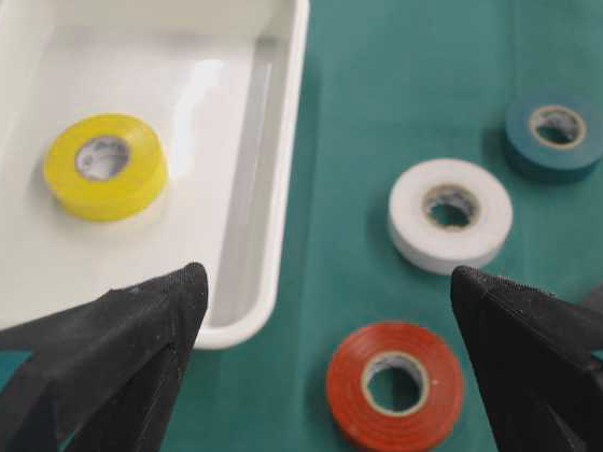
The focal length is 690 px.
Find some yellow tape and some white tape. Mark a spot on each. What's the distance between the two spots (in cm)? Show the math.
Yellow tape: at (118, 144), depth ≈ 44.6 cm
White tape: at (436, 242), depth ≈ 41.3 cm
Difference across the image ≈ 21.2 cm
Depth difference = 44.6 - 41.3 = 3.3 cm
Distance = sqrt(difference across the image^2 + depth difference^2) = sqrt(21.2^2 + 3.3^2) = 21.5 cm
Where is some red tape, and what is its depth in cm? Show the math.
Position in the image: (395, 436)
Edge pixels: (346, 340), (444, 437)
Size in the image = sqrt((444 - 346)^2 + (437 - 340)^2) = 138 px
Actual size ≈ 7.3 cm
Depth = focal length * actual size / size in the image = 690 * 7.3 / 138 = 36.5 cm
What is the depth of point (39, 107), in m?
0.488
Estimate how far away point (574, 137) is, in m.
0.466
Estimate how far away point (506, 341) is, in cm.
13.0
